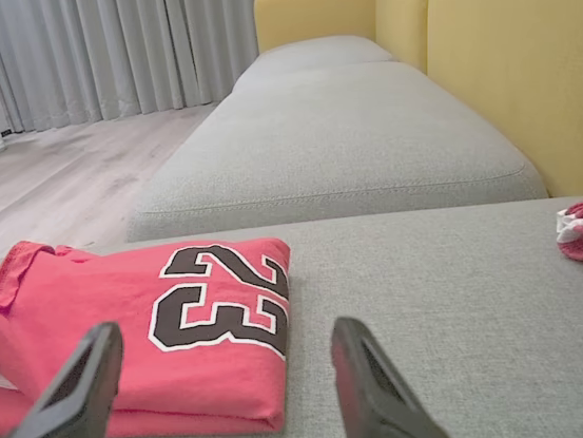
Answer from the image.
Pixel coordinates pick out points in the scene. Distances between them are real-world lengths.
(1) How far would I have to move to get from pixel [545, 94] to pixel [222, 210] in a straight line?
Solution: 439 millimeters.
(2) How far would I have to move to get from pixel [28, 2] to pixel [95, 305] in a straight line?
Solution: 4055 millimeters.
(3) How far would I have to move to get from pixel [46, 79] to pixel [108, 211] in a straight line?
Solution: 2494 millimeters.
(4) Tell me the distance between the camera and pixel [28, 2].
Solution: 3607 millimeters.
